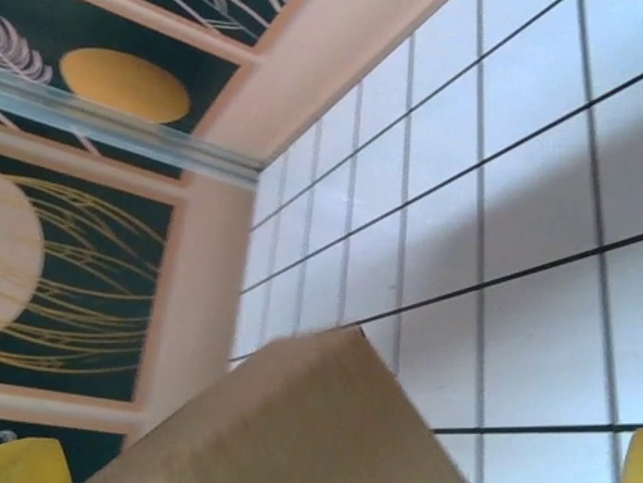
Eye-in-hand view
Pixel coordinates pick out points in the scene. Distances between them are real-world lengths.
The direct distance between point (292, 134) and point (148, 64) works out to 0.217 m.
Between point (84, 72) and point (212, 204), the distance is 0.273 m.
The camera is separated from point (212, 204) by 0.964 m.
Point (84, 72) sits 0.816 m from the camera.
